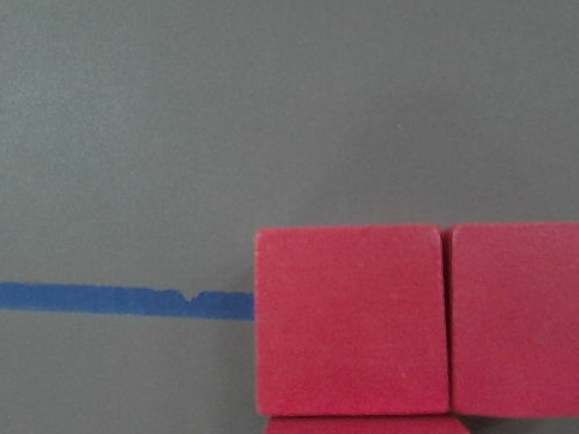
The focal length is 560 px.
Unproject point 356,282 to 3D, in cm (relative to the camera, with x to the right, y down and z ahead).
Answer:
(1.8, 1.8, 15.0)

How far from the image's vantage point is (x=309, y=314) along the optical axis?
0.150 m

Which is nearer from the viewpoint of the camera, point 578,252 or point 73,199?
point 578,252

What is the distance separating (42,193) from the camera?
21.2 cm

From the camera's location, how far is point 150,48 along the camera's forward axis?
21.3 cm

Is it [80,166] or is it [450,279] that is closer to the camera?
[450,279]

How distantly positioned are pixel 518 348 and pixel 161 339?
0.398 ft

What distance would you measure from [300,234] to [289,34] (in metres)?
0.091

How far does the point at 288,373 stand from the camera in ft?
0.489

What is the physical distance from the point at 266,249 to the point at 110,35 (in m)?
0.117

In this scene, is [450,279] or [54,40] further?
[54,40]

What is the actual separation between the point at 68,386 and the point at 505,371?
150 mm

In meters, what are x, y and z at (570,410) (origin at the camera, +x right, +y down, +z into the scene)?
(0.072, 0.050, 0.138)

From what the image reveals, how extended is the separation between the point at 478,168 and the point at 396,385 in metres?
0.089

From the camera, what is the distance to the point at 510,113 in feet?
0.644

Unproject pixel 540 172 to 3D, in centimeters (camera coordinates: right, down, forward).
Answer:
(8.9, -1.6, 19.3)

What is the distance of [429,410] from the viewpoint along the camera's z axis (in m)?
0.143

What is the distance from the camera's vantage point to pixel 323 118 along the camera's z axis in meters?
0.204

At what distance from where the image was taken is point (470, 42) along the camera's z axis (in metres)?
0.201

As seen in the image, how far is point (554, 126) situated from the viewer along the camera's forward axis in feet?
0.637

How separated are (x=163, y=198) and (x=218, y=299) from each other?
42 millimetres
